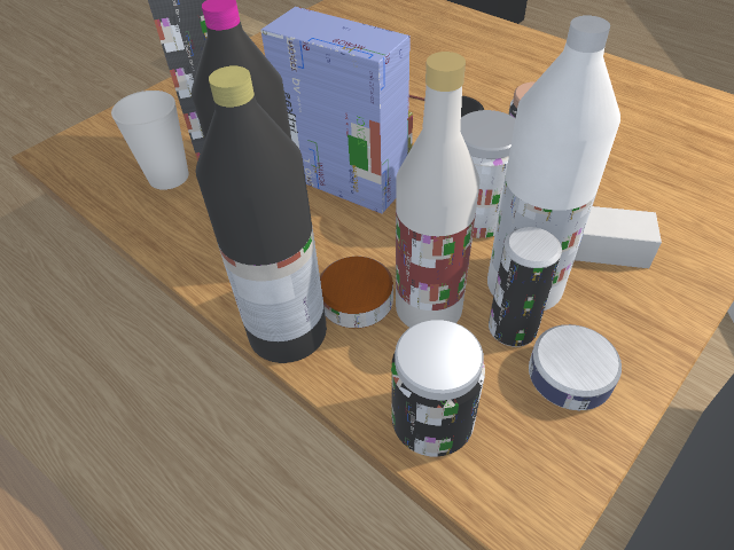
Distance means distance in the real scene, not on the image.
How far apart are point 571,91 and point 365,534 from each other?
1044 mm

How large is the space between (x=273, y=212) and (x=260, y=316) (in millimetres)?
136

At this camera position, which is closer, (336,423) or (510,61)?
(336,423)

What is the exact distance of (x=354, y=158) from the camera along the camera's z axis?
29.13 inches

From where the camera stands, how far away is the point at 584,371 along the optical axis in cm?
57.3

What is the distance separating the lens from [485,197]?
0.690m

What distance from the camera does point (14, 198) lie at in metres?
2.013

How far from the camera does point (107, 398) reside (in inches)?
58.33

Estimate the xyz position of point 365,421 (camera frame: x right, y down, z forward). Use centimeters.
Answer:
(-0.2, 14.5, 58.5)

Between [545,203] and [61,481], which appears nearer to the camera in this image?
[545,203]

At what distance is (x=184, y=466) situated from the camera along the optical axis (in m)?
1.354

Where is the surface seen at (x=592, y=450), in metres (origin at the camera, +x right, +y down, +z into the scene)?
(0.212, 0.166, 0.556)

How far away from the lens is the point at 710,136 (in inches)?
34.24

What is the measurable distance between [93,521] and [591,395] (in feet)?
3.798

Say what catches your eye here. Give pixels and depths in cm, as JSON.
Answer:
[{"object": "bottle", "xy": [560, 149], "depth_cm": 50.2}, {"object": "can", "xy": [575, 367], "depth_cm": 57.7}, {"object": "box", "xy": [619, 237], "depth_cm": 67.7}, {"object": "jar", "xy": [436, 386], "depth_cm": 47.4}]

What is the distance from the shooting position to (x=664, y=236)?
73.8cm

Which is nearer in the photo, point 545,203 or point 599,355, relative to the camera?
point 545,203

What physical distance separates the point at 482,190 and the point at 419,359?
0.885 ft
